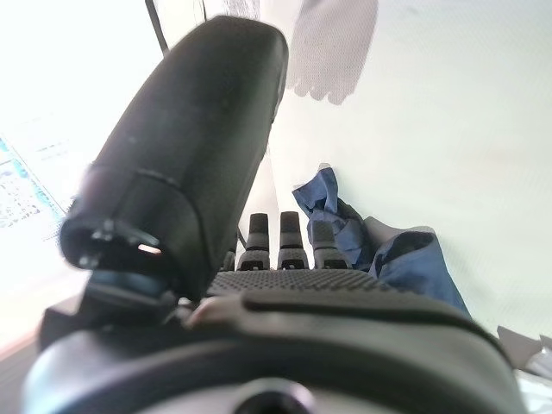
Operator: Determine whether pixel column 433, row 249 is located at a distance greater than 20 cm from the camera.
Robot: yes
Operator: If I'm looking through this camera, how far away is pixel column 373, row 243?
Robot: 48.0 cm
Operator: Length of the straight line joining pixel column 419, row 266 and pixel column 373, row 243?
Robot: 12.8 cm
